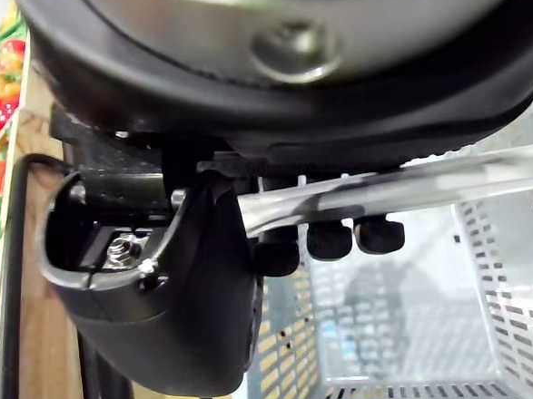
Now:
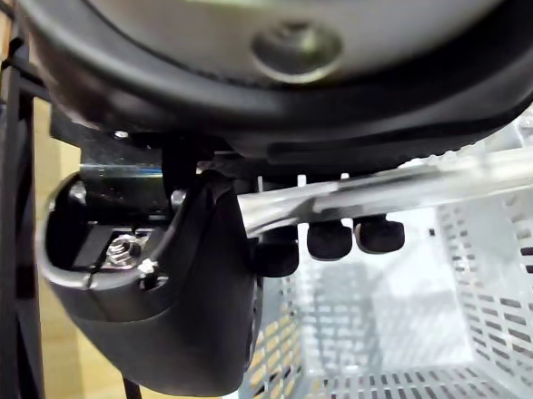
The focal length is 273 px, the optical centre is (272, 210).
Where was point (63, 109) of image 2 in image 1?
on the gripper
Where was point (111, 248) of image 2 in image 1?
on the gripper
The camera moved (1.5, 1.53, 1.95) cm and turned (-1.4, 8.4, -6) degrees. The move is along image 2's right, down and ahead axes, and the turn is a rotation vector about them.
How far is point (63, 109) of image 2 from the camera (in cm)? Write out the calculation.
Match in image 1: it moves with the camera, so can't triangulate
Estimated depth ≈ 5.7 cm
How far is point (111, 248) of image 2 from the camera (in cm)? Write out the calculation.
Match in image 1: it moves with the camera, so can't triangulate
Estimated depth ≈ 5.5 cm
